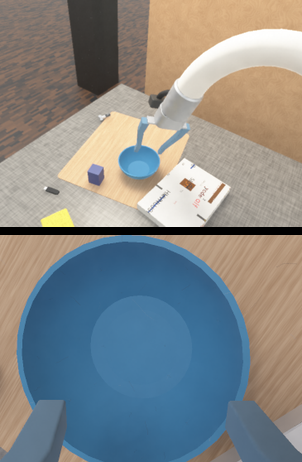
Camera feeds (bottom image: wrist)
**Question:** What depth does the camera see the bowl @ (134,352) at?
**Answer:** around 200mm

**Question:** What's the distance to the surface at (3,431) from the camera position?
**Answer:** around 226mm

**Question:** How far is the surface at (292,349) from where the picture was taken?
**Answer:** around 189mm

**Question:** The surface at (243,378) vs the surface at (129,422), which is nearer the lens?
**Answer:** the surface at (243,378)

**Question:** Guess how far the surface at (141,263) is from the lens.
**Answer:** around 174mm

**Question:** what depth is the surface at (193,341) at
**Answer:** around 192mm

